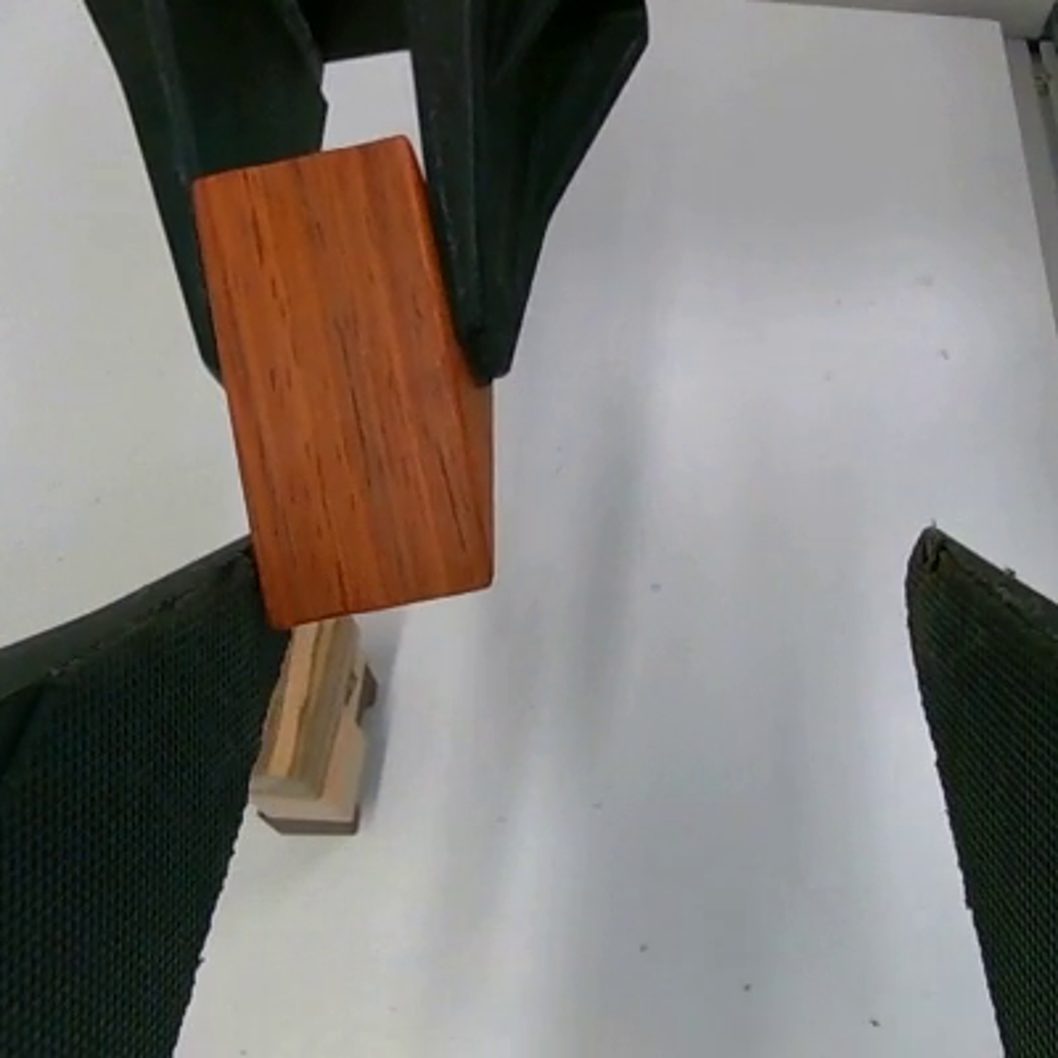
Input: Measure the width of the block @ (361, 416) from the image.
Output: 1.2 inches
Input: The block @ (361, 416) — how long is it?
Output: 2.3 inches
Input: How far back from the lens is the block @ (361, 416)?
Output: 5.2 inches
